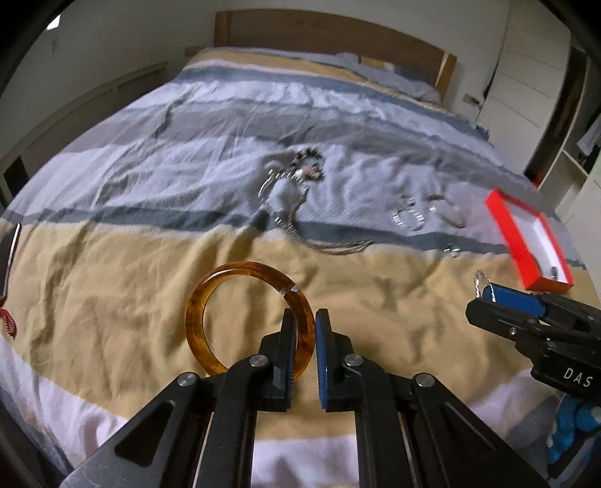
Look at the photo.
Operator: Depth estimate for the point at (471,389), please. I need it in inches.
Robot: Approx. 5.1in
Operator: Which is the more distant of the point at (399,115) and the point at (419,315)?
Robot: The point at (399,115)
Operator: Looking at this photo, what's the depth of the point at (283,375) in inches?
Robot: Approx. 2.9in
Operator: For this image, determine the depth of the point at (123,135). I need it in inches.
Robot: Approx. 12.5in
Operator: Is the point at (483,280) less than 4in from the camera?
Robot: Nope
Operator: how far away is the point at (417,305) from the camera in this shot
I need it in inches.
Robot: Approx. 7.3in
